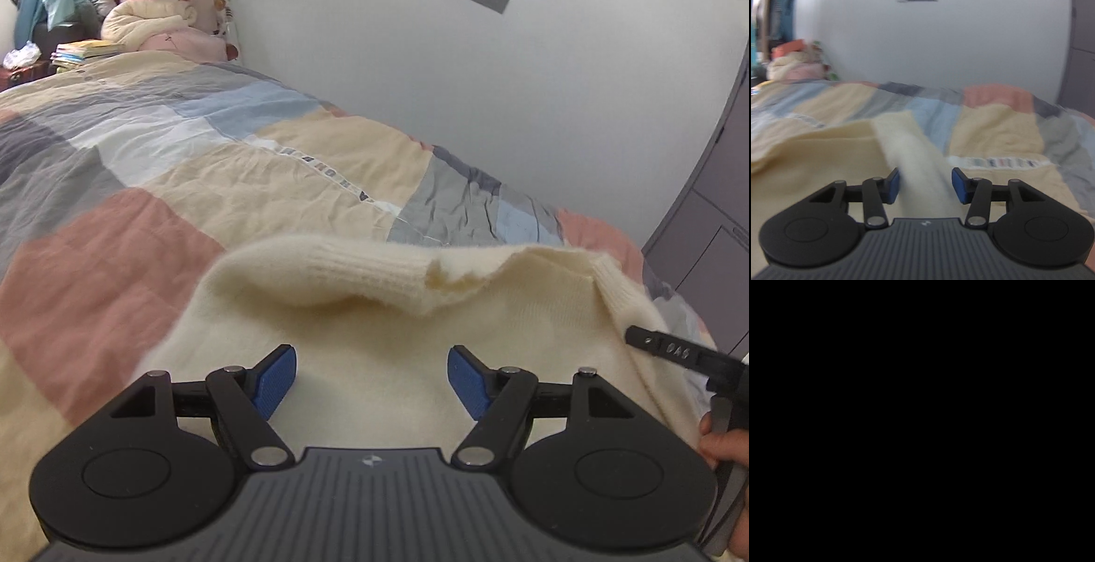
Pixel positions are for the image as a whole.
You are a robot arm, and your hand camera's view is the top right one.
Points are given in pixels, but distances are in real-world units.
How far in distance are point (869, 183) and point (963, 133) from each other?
1.005 feet

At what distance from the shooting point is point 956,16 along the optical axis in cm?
121.6

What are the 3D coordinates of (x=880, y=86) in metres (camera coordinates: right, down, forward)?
(-0.156, -0.195, 0.593)

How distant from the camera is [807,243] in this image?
0.04 m

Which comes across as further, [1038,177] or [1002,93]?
[1002,93]

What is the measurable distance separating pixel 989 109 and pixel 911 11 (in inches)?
55.61

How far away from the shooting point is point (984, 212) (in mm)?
63

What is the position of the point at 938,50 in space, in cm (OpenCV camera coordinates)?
(14.4, -82.7, 143.6)

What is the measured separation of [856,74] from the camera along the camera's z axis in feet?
5.75

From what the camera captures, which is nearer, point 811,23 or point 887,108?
point 887,108

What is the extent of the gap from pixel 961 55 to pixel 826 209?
1.62 metres

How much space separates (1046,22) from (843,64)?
2.22 meters

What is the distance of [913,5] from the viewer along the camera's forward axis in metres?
1.23

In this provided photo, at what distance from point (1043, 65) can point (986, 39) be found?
62.5 centimetres

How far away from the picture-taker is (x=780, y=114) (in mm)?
430

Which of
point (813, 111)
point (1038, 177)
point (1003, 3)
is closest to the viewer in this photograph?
point (1038, 177)

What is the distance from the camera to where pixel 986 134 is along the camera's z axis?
360 mm

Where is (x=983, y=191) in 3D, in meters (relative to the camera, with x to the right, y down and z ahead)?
(0.030, 0.027, 0.081)

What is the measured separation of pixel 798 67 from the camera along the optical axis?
1.34 m

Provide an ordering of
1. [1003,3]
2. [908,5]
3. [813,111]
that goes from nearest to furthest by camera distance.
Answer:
[813,111] → [1003,3] → [908,5]

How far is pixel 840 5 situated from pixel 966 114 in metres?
1.94

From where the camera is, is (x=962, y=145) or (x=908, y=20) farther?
(x=908, y=20)

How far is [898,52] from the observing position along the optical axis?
152.7cm
